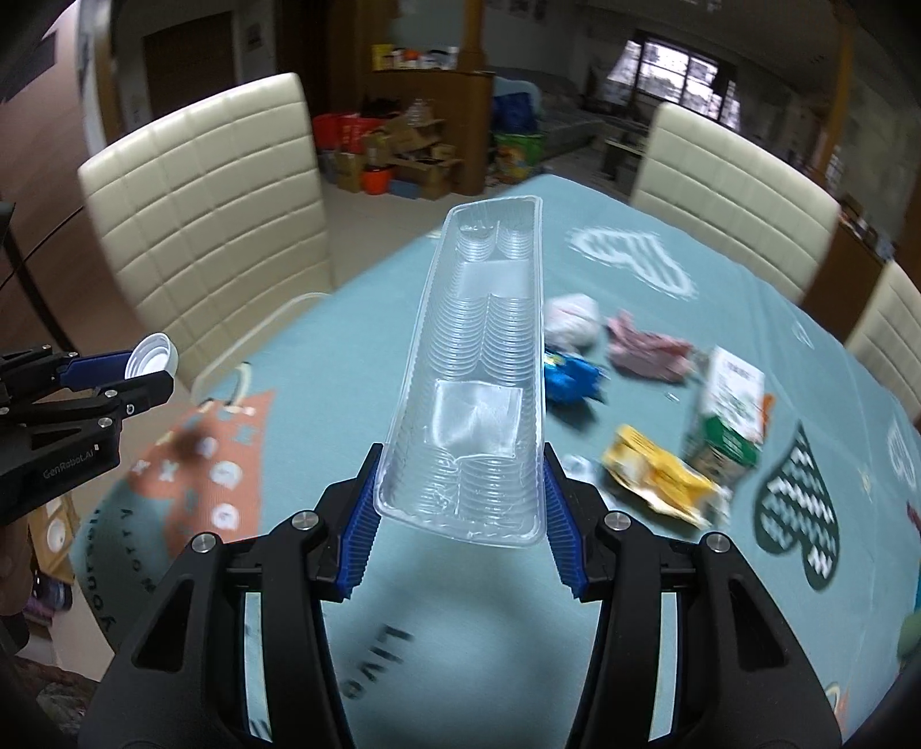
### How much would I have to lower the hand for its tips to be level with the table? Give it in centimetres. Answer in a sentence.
The drop is 7.3 cm.

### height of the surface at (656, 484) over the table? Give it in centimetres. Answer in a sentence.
It's 1.5 cm up.

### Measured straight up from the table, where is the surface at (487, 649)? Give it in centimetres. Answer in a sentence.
It's 0.0 cm up.

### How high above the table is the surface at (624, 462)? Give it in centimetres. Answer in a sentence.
It's 2.7 cm up.

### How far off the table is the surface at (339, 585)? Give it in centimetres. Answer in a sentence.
Its height is 12.1 cm.

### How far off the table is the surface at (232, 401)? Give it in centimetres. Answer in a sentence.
Its height is 0.0 cm.

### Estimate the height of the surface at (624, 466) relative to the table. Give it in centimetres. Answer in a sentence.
It's 2.5 cm up.

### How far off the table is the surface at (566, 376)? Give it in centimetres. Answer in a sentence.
Its height is 3.0 cm.

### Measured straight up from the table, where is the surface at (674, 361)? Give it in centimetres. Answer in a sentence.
It's 2.1 cm up.

